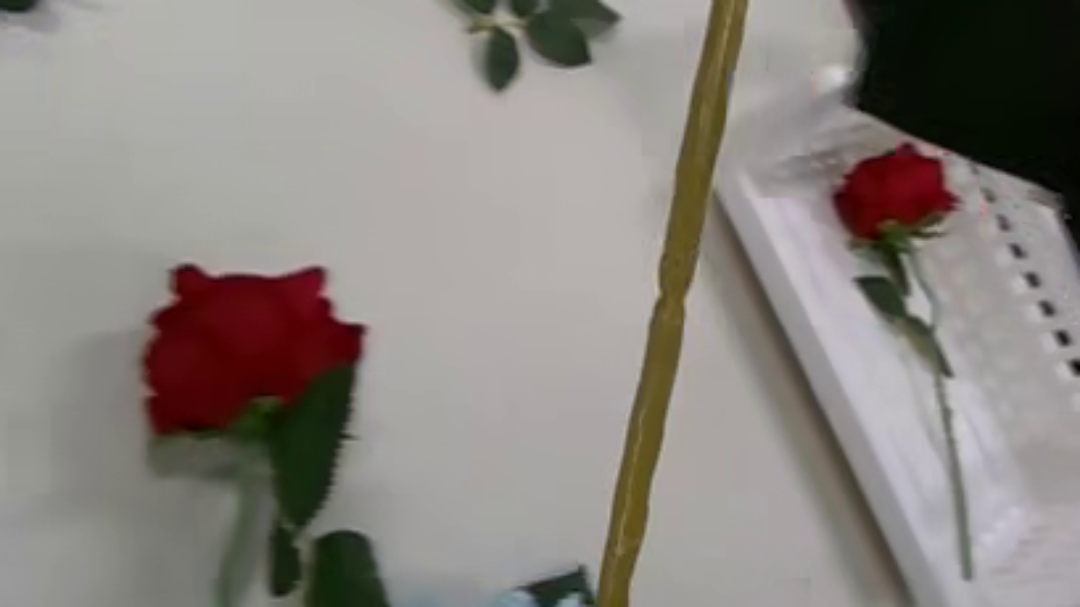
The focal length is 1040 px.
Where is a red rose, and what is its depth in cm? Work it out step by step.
Pixel: (204, 357)
Opposite edges: (146, 351), (360, 351)
Apparent size = 360 - 146 = 214 px
Physical size ≈ 8.0 cm
Depth = focal length · physical size / apparent size = 1040 · 8.0 / 214 = 38.9 cm
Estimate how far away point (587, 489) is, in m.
0.539
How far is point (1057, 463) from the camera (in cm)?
81.5
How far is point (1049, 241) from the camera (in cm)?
81.2
